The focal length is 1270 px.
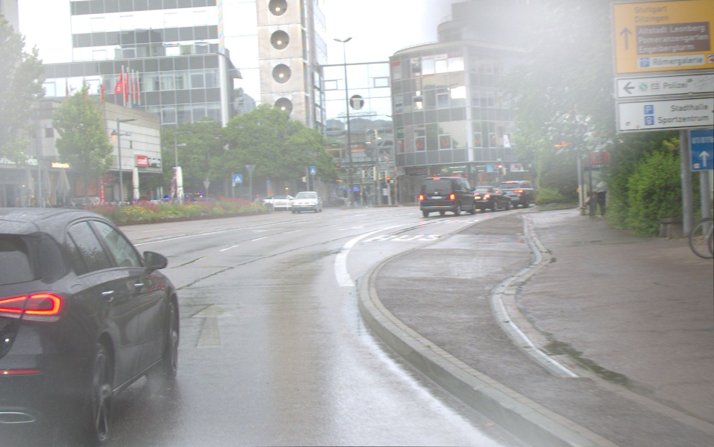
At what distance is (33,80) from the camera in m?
65.2

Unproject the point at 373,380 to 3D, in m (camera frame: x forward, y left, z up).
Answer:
(10.07, -0.15, -1.26)

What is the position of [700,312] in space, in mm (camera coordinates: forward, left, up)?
(13046, -3542, -949)

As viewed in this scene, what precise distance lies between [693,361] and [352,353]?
11.1 feet

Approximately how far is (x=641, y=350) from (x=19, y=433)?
574 cm

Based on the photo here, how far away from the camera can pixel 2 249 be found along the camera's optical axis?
649 cm

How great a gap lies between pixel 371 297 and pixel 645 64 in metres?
13.8

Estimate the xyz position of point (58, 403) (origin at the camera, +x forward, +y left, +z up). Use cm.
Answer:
(651, 151, -94)

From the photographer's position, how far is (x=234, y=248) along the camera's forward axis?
33.8 meters

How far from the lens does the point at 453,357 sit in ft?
33.9

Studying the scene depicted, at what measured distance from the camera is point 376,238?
120 ft

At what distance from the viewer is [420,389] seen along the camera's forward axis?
9.64 meters

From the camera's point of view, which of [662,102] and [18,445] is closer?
[18,445]

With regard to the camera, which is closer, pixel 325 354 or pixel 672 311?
pixel 325 354

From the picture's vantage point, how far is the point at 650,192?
3198cm

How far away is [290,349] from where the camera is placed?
12.2 meters

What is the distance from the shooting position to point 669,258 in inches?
858

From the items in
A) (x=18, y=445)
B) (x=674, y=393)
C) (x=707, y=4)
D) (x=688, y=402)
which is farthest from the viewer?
(x=707, y=4)

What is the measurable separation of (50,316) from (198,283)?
14.9 m

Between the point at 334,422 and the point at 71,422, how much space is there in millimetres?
2327

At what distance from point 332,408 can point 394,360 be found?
224 cm

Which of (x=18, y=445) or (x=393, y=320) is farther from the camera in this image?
(x=393, y=320)

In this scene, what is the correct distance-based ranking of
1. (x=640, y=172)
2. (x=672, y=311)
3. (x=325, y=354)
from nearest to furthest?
(x=325, y=354)
(x=672, y=311)
(x=640, y=172)
